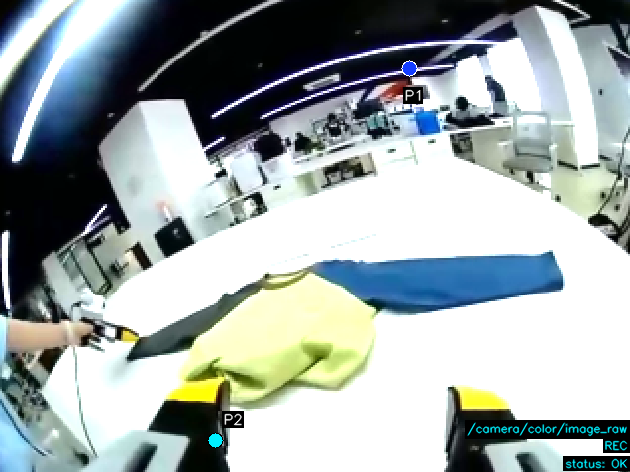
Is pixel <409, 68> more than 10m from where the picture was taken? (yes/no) no
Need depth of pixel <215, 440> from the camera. 0.06m
